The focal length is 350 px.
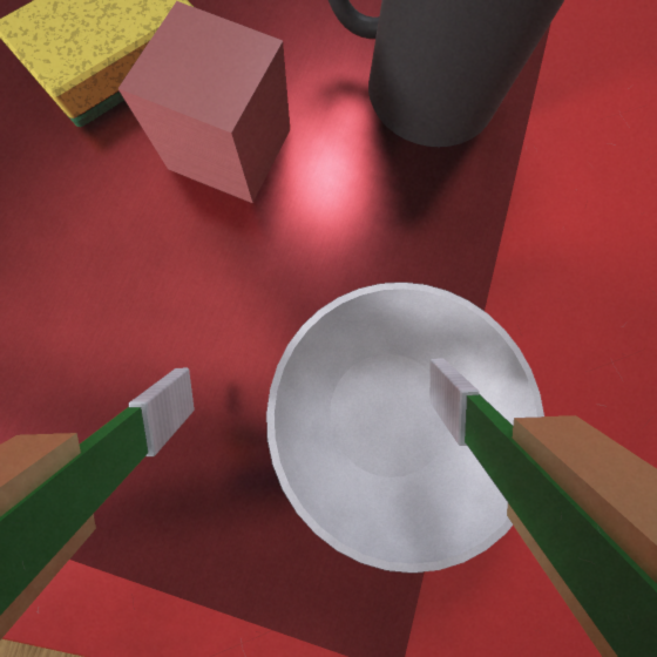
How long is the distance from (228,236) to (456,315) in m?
0.133

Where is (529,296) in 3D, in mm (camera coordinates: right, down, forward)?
(116, -19, 205)

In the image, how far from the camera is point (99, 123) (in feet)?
0.711

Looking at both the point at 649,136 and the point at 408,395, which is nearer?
the point at 408,395

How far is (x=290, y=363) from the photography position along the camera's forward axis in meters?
0.155

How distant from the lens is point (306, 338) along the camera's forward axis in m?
0.158

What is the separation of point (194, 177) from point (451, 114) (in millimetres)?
151

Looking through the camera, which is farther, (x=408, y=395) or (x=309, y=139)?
(x=309, y=139)

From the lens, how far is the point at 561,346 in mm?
199

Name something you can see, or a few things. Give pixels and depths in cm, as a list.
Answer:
- sponge [83,47]: 19.9 cm
- block [211,99]: 15.9 cm
- bowl [386,428]: 18.1 cm

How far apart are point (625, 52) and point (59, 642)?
1.558 feet

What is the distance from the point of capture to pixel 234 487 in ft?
0.579

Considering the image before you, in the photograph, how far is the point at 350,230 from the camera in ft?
0.684

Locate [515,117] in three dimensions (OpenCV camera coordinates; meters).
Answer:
(0.121, -0.136, 0.230)

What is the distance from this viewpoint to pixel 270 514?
0.175 m

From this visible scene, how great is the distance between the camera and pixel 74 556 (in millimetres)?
167

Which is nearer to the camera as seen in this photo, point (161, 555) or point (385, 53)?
point (161, 555)

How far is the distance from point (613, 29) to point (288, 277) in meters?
0.291
